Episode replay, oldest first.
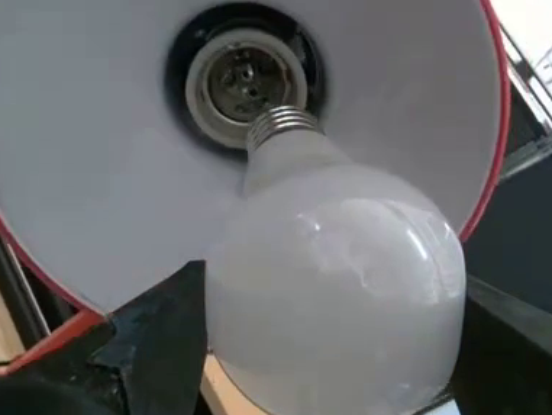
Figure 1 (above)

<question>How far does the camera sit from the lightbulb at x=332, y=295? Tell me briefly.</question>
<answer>The lightbulb at x=332, y=295 sits about 3 inches away.</answer>
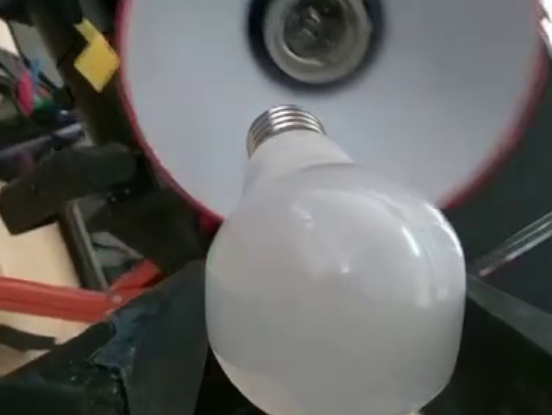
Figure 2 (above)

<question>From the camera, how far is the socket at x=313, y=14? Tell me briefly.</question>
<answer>It's about 7 inches away.</answer>
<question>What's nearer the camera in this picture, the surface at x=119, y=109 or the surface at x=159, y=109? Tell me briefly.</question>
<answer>The surface at x=159, y=109, it seems.</answer>
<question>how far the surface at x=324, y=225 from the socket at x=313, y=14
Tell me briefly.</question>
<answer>The distance is about 5 inches.</answer>
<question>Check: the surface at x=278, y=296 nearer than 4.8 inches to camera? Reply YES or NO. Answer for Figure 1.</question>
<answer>YES</answer>
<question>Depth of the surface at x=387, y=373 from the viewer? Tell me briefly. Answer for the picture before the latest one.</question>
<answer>Maybe 3 inches.</answer>
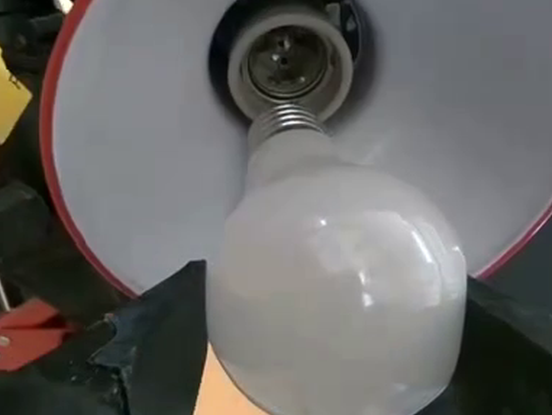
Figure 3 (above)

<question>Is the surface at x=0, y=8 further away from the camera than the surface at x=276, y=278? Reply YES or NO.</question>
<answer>YES</answer>
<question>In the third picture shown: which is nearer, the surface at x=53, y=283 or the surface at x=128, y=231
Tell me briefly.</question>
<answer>Looks like the surface at x=128, y=231.</answer>
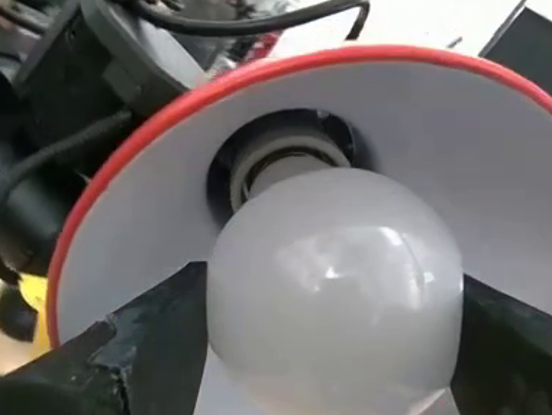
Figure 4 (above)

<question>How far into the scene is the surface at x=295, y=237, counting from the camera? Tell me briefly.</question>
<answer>About 3 inches.</answer>
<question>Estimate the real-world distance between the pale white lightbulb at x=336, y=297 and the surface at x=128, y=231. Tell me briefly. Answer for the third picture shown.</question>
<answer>That's roughly 3 inches.</answer>
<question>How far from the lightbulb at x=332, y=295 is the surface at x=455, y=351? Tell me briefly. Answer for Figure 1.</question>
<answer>About 1 inch.</answer>
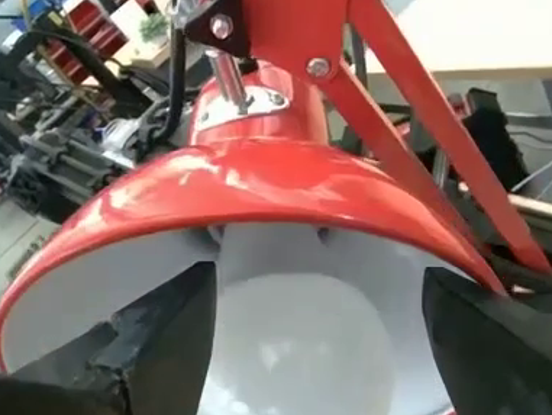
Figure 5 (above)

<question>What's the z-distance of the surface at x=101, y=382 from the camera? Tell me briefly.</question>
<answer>Depth: 2 inches.</answer>
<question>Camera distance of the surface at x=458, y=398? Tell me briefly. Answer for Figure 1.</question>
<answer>Approximately 4 inches.</answer>
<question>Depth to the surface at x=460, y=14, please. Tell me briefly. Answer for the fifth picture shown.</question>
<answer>Around 45 inches.</answer>
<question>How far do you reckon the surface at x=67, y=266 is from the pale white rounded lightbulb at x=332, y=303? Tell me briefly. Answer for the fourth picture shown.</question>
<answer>Around 3 inches.</answer>
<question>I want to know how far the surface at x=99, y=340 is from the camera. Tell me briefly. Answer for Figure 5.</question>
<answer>I'd say 3 inches.</answer>
